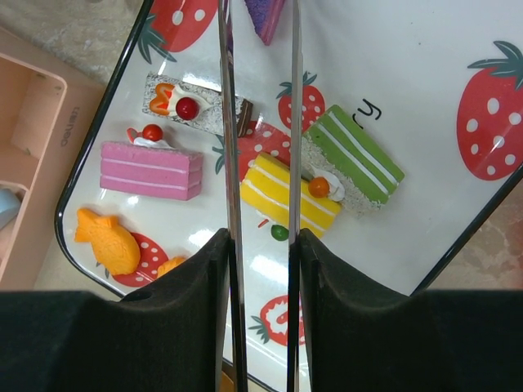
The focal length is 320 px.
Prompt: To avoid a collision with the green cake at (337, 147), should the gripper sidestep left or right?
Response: Left.

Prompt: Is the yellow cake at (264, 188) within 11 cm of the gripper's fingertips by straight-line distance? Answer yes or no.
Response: Yes.

